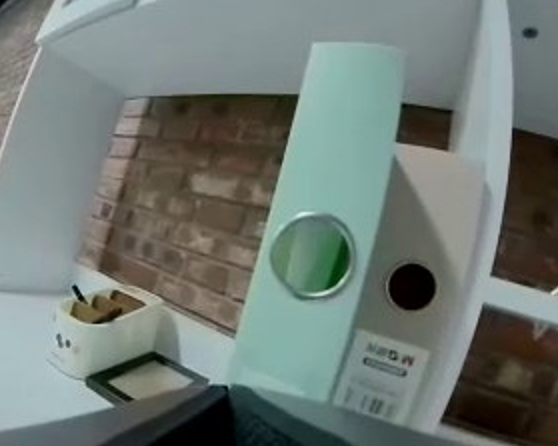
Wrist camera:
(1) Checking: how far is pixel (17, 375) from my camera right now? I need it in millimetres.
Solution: About 258 mm
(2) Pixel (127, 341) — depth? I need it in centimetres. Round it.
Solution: About 38 cm
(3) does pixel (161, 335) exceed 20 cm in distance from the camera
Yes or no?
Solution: Yes
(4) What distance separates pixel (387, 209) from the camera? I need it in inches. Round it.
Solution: About 7 in
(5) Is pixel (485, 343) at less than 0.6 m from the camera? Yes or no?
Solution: Yes
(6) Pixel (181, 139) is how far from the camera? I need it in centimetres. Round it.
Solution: About 66 cm
